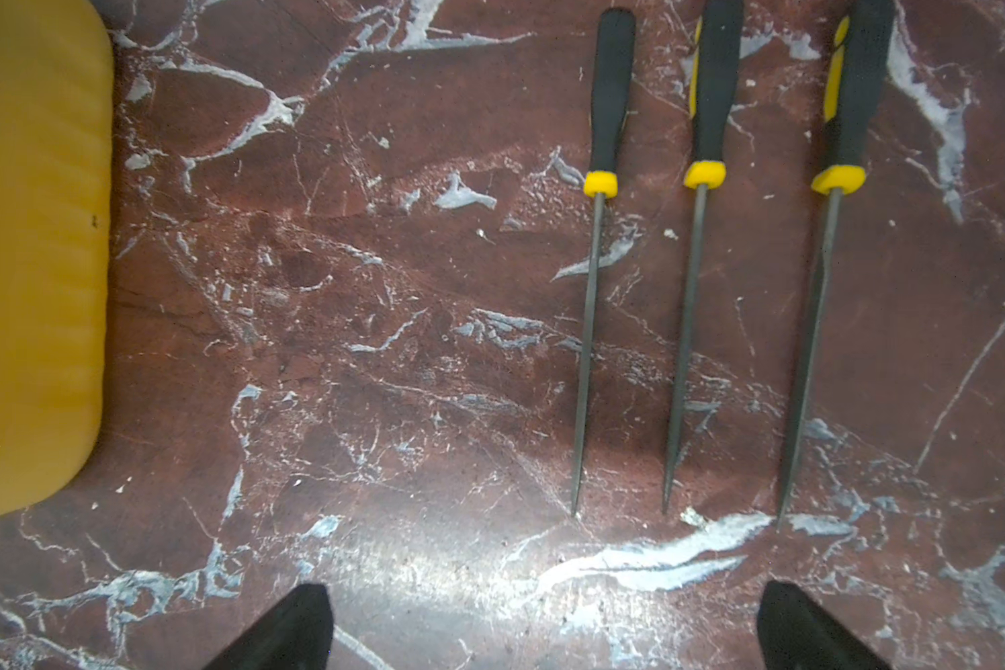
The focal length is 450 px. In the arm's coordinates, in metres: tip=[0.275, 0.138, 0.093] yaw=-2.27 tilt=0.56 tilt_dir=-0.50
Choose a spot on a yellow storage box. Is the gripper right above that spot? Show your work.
Yellow storage box: pixel (18, 66)
Going straight down, the gripper lands at: (572, 505)
Error right in the picture ≈ -0.201 m
Error up in the picture ≈ 0.152 m
Picture right, in the arm's axes = (cos(yaw), sin(yaw)) = (cos(-2.27), sin(-2.27)) = (-0.644, -0.765)
Picture up, in the arm's axes = (-sin(yaw), cos(yaw)) = (0.765, -0.644)
Move = error right * picture right + error up * picture up = -0.201 * (-0.644, -0.765) + 0.152 * (0.765, -0.644) = (0.246, 0.056) m
New position = tip + move = (0.275, 0.138) + (0.246, 0.056) = (0.521, 0.194) m
Length of the move = sqrt(0.246^2 + 0.056^2) = 0.252 m
Lined up (within 0.02 m)? 0.252 >= 0.02, so no
